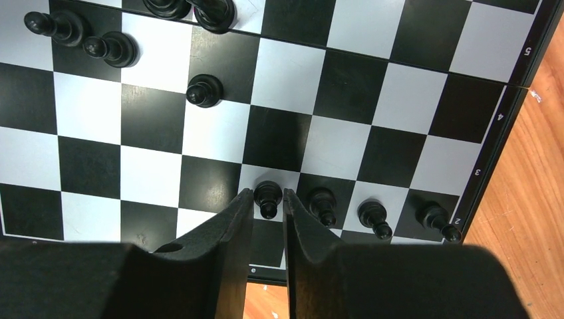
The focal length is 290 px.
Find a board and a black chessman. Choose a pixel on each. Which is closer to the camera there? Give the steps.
Board: pixel (367, 111), depth ≈ 14.5 cm
Black chessman: pixel (112, 48), depth ≈ 11.9 cm
Depths: 11.9 < 14.5
Closer to the camera: black chessman
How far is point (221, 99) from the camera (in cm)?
14.1
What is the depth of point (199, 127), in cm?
14.4
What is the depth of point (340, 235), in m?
0.168
